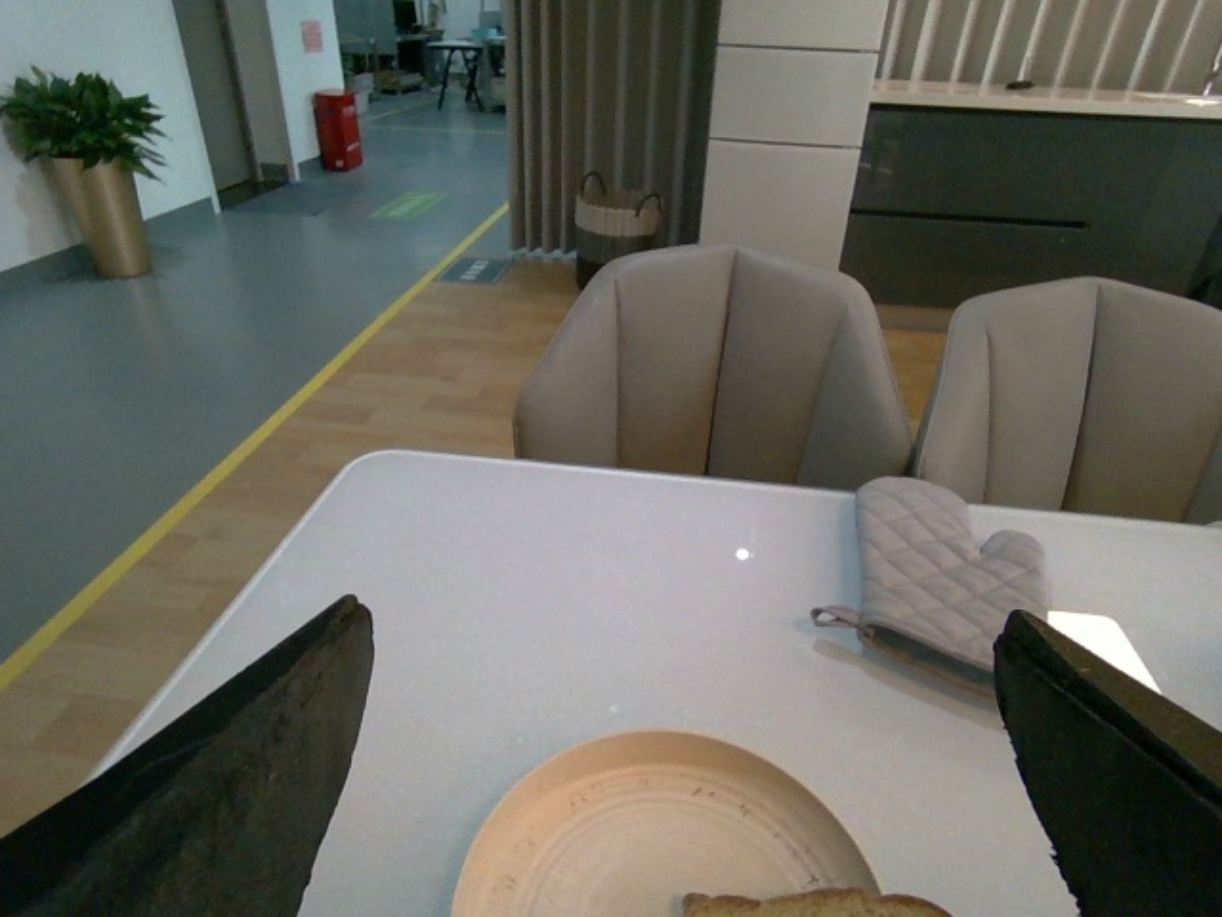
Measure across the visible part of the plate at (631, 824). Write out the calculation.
Physical size ≈ 19.5 cm
Edge pixels: (485, 823), (839, 823)
Size in pixels = 839 - 485 = 354 px
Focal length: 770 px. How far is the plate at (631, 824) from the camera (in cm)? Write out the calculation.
Distance = focal length × physical size / size in pixels = 770 × 19.5 / 354 = 42.4 cm
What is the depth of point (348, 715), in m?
0.092
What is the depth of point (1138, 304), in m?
0.822
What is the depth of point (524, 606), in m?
0.627
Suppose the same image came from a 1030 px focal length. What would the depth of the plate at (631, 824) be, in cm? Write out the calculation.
Distance = focal length × physical size / size in pixels = 1030 × 19.5 / 354 = 56.7 cm
